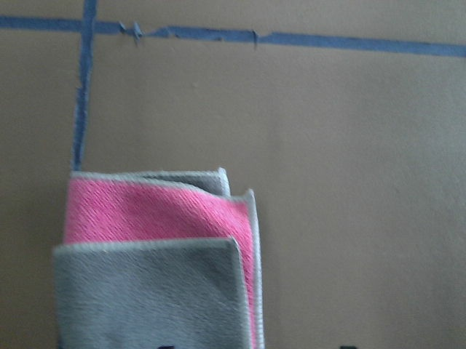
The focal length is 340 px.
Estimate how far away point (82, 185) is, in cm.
22.6
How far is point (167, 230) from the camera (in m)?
0.226
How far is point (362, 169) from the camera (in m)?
0.257
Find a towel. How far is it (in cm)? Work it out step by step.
Position in the image: (148, 294)
Edges: (57, 298), (245, 293)
Apparent size = √((245 - 57)² + (298 - 293)²) = 188 px
Real size ≈ 11.6 cm
Depth = focal length × real size / apparent size = 340 × 11.6 / 188 = 21.0 cm
